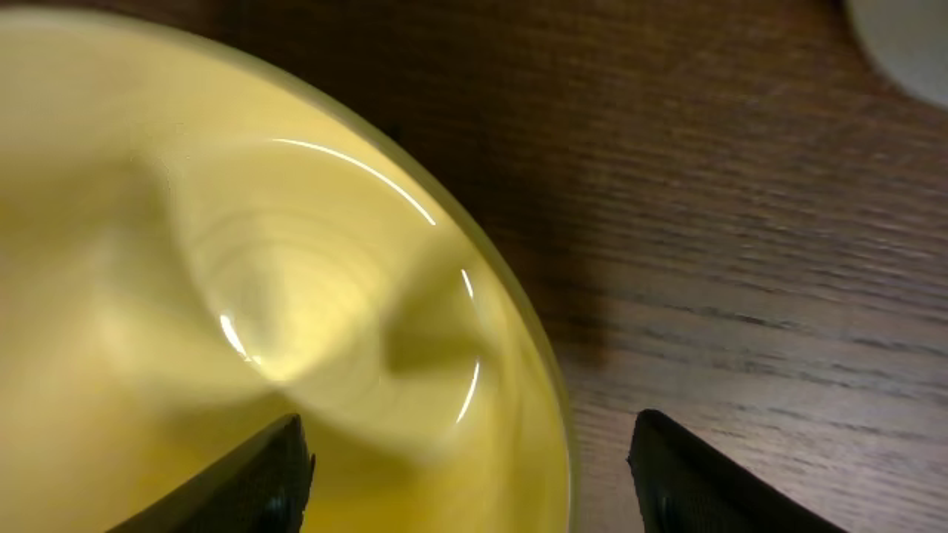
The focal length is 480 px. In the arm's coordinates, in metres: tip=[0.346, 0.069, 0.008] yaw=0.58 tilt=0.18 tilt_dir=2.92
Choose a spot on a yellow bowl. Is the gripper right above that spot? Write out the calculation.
Yellow bowl: pixel (255, 276)
Where the gripper would land: (478, 405)
Gap right in the picture ≈ -0.051 m
Gap up in the picture ≈ 0.026 m
Picture right, in the arm's axes = (cos(yaw), sin(yaw)) = (cos(0.58), sin(0.58)) = (0.836, 0.548)
Picture up, in the arm's axes = (-sin(yaw), cos(yaw)) = (-0.548, 0.836)
Move = gap right × picture right + gap up × picture up = -0.051 × (0.836, 0.548) + 0.026 × (-0.548, 0.836) = (-0.057, -0.006) m
Goal = tip + move = (0.346, 0.069) + (-0.057, -0.006) = (0.289, 0.063) m
Distance to move = √((-0.057)² + (-0.006)²) = 0.057 m
Lined up (within 0.02 m)? 0.057 ≥ 0.02, so no
